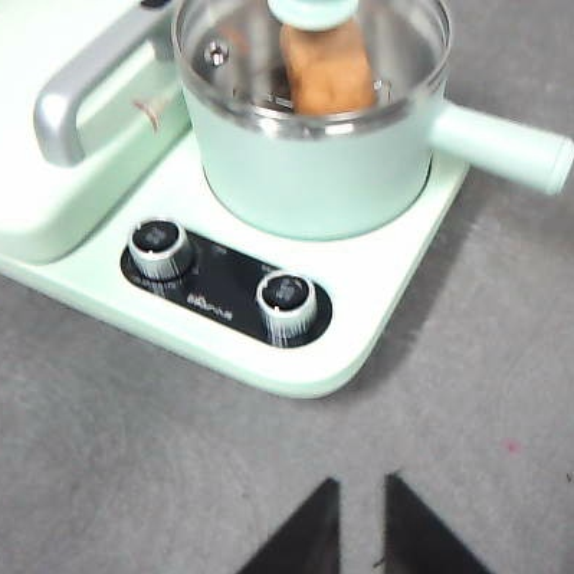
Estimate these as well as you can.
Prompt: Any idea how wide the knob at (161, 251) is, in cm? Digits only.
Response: 3.2

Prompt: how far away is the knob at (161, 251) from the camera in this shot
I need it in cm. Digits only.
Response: 36.8

